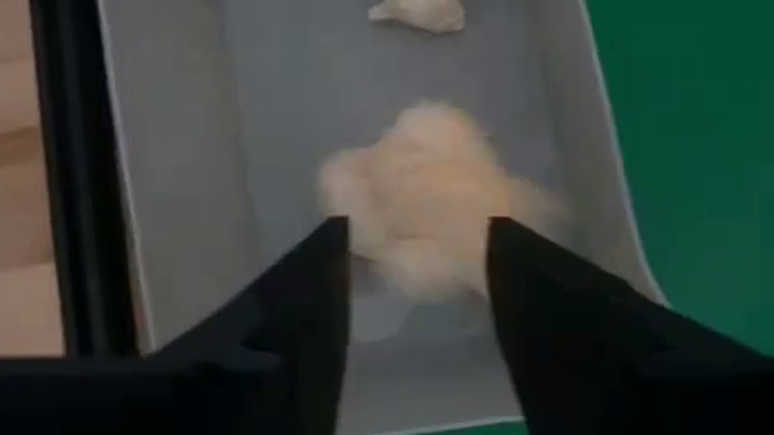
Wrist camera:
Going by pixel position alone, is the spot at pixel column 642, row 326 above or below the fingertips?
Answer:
In the 2D image, the spot at pixel column 642, row 326 is below the fingertips.
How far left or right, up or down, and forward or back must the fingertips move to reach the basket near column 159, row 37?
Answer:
The fingertips need to go 0.084 m to the left, 0.025 m up and 0.101 m forward.
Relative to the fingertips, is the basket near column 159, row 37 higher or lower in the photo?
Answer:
The basket near column 159, row 37 is higher in the photo.
